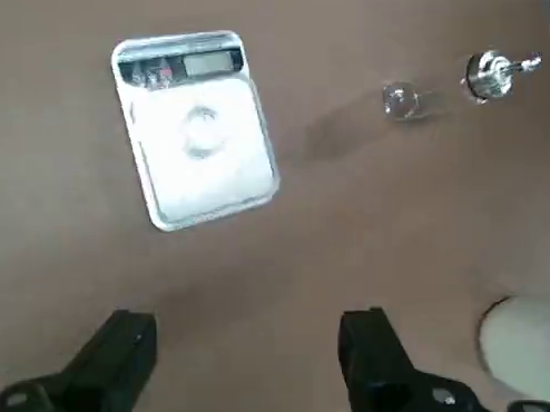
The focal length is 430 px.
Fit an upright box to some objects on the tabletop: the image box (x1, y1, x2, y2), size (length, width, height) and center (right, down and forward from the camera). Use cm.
silver digital scale: [111, 31, 279, 230]; [20.8, 15.0, 2.2]; [-8.8, -9.0, 48.6] cm

